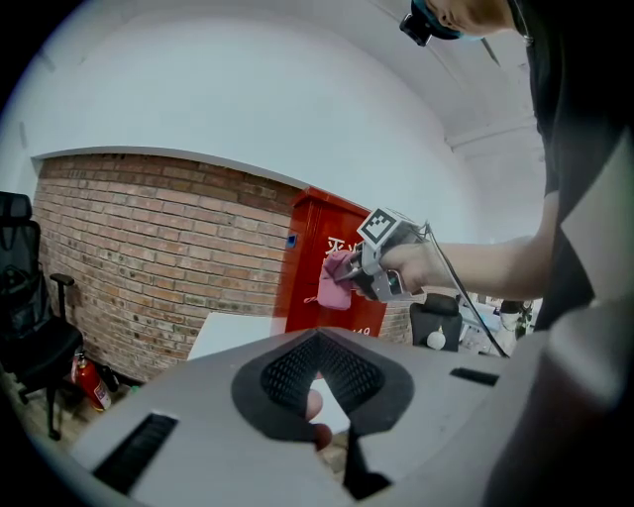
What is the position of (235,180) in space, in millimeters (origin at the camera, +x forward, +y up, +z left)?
(629, 357, 391)

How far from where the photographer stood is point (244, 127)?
0.487m

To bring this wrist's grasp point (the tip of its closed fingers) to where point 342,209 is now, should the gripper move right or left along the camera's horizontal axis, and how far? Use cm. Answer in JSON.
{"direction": "right", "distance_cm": 5.7}

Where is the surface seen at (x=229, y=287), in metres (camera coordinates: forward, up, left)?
(0.659, -0.161, 0.422)

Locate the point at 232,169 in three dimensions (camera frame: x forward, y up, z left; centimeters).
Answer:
(61.6, 41.3, 40.9)

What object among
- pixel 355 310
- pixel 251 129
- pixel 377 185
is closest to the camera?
pixel 355 310

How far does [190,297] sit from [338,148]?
105.1 cm

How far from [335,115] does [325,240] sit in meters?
0.799

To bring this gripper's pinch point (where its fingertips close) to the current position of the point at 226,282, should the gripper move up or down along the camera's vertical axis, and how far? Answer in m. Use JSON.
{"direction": "down", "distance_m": 0.082}

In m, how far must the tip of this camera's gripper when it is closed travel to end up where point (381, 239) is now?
0.169

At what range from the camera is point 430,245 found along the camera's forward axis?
7.86 inches

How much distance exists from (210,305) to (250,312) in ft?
0.661

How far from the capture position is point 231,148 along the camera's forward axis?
485mm

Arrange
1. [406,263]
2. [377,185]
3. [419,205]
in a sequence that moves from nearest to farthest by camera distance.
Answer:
[406,263] < [377,185] < [419,205]

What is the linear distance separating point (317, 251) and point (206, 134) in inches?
26.22

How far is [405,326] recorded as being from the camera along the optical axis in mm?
1253

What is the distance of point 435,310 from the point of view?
3.321 ft

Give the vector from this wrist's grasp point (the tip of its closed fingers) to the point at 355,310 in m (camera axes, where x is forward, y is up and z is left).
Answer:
(0.299, -0.108, -0.103)

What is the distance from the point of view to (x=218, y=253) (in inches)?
24.80

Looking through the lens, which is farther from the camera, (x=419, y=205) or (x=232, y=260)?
(x=419, y=205)

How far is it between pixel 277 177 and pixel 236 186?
213 mm

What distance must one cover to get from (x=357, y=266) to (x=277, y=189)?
62.5 centimetres

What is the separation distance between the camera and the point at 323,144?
0.642 meters

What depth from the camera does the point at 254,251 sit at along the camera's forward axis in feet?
2.282

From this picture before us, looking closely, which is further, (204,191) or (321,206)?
(204,191)

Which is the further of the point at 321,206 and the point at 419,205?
the point at 419,205

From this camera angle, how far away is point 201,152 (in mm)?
440
